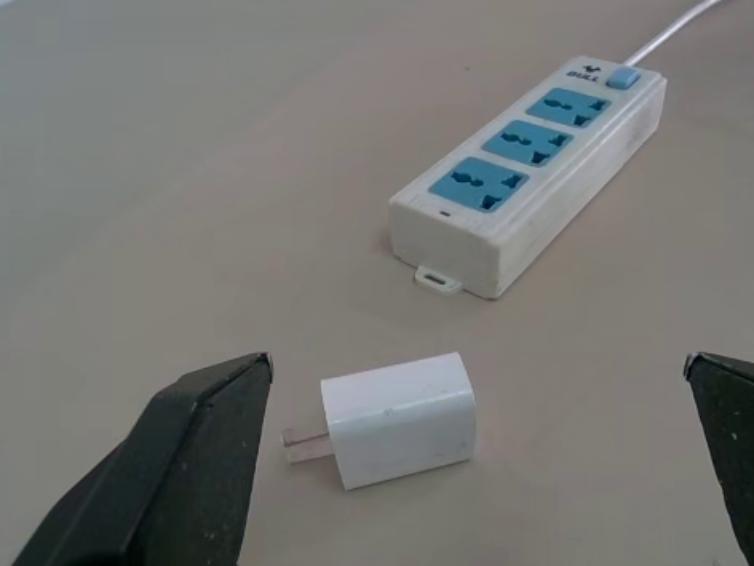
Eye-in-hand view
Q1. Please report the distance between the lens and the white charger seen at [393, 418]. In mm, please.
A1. 187 mm

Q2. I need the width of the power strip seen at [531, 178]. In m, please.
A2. 0.062 m

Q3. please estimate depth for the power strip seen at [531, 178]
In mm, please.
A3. 274 mm

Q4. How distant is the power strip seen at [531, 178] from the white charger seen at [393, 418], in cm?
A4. 13.8 cm

